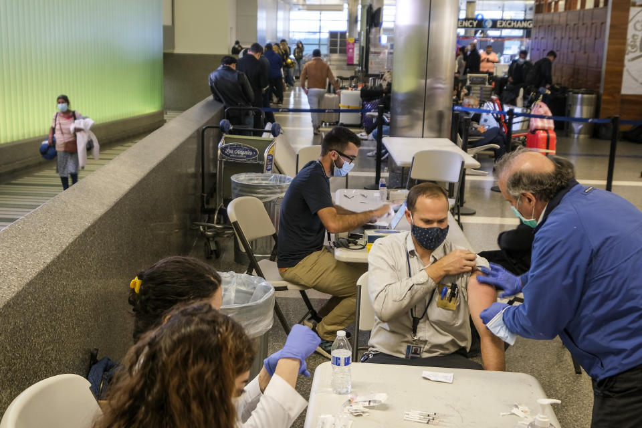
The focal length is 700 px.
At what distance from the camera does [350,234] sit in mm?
4422

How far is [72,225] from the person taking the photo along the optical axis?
2777 millimetres

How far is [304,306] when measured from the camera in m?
5.12

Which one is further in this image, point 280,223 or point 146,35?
point 146,35

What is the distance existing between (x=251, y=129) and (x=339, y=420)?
4.87m

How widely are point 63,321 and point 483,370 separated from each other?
154 cm

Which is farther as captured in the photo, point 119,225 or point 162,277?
point 119,225

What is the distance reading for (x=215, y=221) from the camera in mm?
6328

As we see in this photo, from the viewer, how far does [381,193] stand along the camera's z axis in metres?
5.38

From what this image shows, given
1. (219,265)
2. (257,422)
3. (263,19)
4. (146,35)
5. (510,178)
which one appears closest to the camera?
(257,422)

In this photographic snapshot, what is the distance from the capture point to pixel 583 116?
1522cm

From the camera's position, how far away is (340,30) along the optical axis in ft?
163

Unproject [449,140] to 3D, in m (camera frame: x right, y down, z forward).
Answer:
(1.56, -0.90, 8.52)

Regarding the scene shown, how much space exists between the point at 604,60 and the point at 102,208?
14.2 m

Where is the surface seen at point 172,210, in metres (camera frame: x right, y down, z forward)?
(-1.09, -0.02, 5.16)

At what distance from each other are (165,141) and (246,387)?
360 cm

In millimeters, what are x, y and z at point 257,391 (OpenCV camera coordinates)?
(-198, 549, 2168)

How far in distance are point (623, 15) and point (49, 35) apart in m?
11.4

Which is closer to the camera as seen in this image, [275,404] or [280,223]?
[275,404]

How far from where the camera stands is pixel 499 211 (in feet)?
26.7

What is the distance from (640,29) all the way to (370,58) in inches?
242

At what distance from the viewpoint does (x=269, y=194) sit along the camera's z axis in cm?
594

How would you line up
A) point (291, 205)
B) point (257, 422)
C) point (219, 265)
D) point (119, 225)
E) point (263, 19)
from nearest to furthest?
point (257, 422)
point (119, 225)
point (291, 205)
point (219, 265)
point (263, 19)
